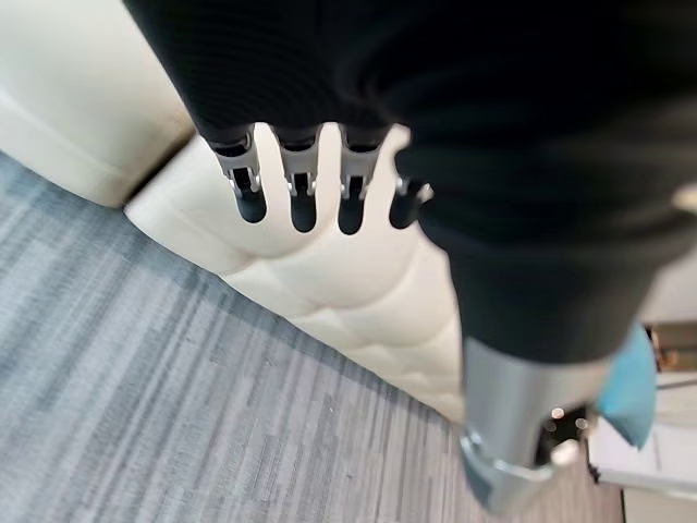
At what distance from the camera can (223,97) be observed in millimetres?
97

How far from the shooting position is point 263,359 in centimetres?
75.3

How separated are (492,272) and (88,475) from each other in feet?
2.23

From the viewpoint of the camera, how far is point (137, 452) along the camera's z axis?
0.56 meters

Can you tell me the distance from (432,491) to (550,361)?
3.953 feet

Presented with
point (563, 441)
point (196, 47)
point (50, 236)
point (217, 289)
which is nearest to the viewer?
point (196, 47)

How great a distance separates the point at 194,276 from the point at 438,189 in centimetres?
68.8

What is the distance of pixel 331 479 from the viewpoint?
841 millimetres

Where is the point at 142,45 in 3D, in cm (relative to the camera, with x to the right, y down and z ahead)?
(-17.7, -19.6, 28.6)

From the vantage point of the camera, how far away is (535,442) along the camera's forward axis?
15.2cm

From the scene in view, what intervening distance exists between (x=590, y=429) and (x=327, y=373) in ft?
2.49

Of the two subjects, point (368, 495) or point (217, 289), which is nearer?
point (217, 289)

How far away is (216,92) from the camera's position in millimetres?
95

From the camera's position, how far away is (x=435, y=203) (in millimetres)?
67

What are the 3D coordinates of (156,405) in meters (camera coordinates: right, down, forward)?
(-0.340, 0.215, 0.588)

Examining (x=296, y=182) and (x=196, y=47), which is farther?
(x=296, y=182)

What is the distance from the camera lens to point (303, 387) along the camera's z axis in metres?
0.82

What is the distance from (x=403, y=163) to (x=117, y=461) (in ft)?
2.23

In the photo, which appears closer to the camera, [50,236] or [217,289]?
[50,236]

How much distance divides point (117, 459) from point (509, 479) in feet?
1.99

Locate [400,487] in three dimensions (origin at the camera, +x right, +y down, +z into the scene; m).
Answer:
(0.133, 0.608, 1.003)

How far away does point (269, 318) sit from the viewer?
0.78 m

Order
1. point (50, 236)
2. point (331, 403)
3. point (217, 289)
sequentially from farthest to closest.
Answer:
point (331, 403) > point (217, 289) > point (50, 236)
